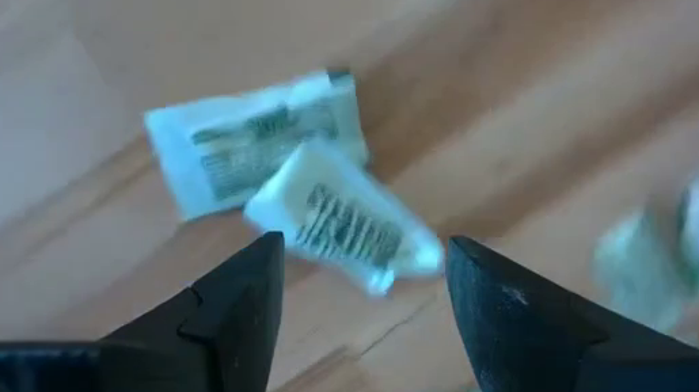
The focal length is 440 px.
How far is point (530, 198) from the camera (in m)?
0.160
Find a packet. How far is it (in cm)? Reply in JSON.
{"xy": [224, 137], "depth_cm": 13.2}
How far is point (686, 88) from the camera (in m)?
0.161
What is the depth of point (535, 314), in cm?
7.1
